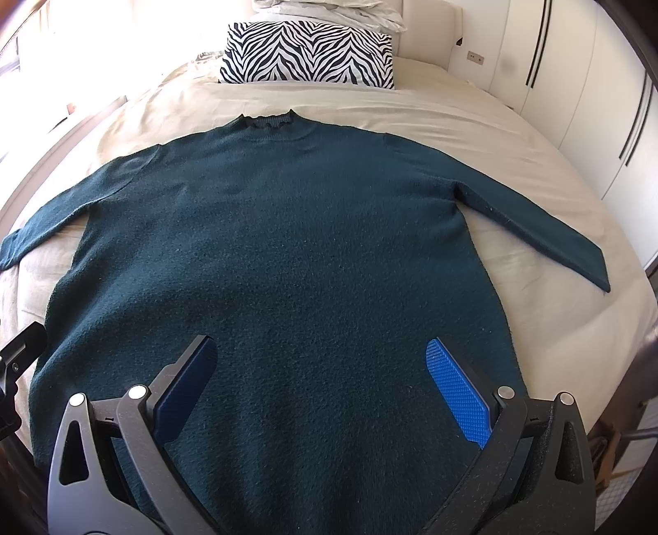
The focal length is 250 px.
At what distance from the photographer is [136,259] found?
0.213 meters

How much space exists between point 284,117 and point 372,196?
23.8 cm

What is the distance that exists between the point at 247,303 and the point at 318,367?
0.253 feet

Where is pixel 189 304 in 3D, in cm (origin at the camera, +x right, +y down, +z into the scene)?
(-11.3, 3.4, 19.3)

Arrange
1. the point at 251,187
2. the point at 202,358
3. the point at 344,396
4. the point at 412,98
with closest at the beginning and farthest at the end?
the point at 202,358 < the point at 344,396 < the point at 251,187 < the point at 412,98

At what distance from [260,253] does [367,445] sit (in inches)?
7.16

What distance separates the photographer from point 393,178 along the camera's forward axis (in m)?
0.308

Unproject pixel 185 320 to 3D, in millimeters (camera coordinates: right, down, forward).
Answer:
(-114, 46, 185)

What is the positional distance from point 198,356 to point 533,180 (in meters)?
0.614

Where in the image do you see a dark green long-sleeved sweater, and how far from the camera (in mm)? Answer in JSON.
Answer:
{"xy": [288, 231], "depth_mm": 243}

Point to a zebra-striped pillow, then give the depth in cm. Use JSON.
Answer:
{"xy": [308, 53], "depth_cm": 57.8}

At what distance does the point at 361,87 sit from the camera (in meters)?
0.609

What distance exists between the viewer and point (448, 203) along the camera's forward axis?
286 mm

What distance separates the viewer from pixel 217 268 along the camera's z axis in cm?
21.5

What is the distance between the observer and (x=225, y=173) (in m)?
0.289

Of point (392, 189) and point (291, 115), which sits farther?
point (291, 115)

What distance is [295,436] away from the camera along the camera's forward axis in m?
0.143

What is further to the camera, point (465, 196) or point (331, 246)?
point (465, 196)

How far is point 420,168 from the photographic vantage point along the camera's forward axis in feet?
1.060
